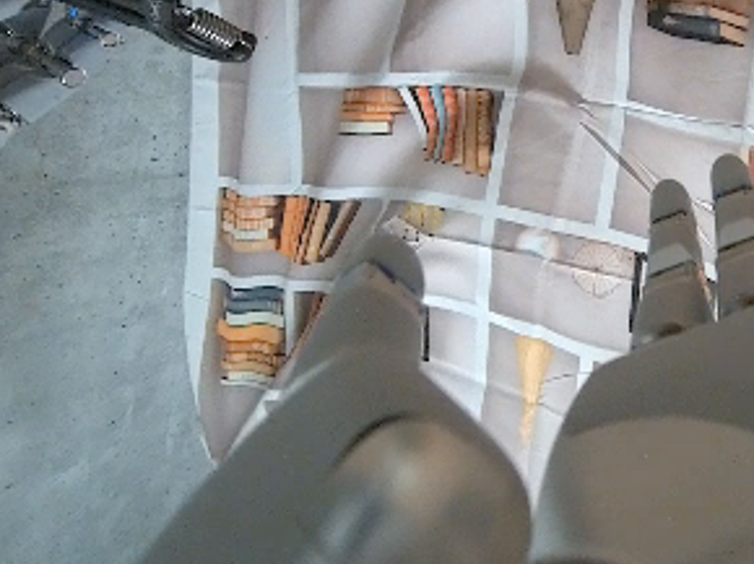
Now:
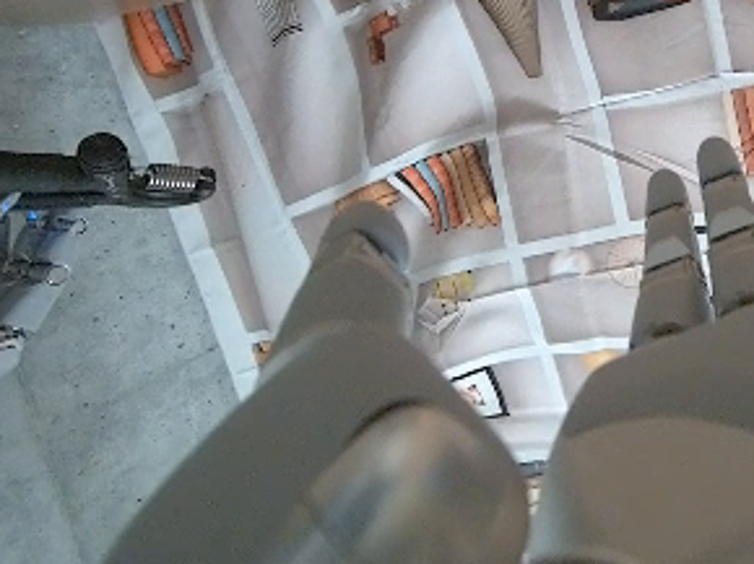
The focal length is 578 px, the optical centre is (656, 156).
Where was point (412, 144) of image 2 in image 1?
[435, 66]
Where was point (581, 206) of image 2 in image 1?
[569, 194]
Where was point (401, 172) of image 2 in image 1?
[415, 89]
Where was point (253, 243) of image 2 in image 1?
[256, 94]
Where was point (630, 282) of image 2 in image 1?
[589, 286]
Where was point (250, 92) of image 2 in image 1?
out of view
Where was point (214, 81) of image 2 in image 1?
out of view
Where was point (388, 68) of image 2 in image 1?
out of view
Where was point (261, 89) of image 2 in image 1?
out of view
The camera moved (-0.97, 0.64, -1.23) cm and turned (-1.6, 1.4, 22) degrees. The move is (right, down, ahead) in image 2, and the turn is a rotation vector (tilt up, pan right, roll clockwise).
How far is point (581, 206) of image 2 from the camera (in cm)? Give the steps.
Same point in image 1: (569, 194)
Lens distortion: small
Corrected for the turn = (569, 194) rotated by (1.6, -1.4, -22) degrees = (573, 211)
Parallax in x = 573 - 581 = -8 px, too small to triangulate
Depth by eye ≈ 75.1 cm
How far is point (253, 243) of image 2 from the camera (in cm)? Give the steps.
Same point in image 1: (256, 94)
Lens distortion: small, but non-square pixels can throw off triangulation
Depth by eye ≈ 86.3 cm
